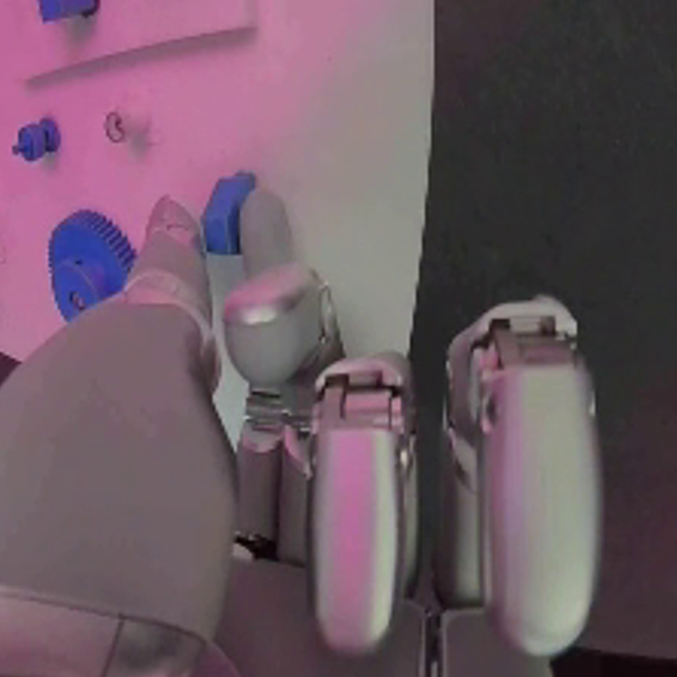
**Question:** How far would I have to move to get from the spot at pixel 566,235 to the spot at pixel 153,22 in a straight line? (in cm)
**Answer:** 14.4 cm

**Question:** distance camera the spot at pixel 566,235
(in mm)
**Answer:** 125 mm

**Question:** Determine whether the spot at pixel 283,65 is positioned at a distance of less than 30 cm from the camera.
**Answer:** Yes

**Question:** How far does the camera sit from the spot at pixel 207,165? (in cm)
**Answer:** 13.8 cm

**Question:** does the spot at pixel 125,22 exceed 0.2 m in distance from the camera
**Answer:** No

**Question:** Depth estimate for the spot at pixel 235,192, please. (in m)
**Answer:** 0.126 m

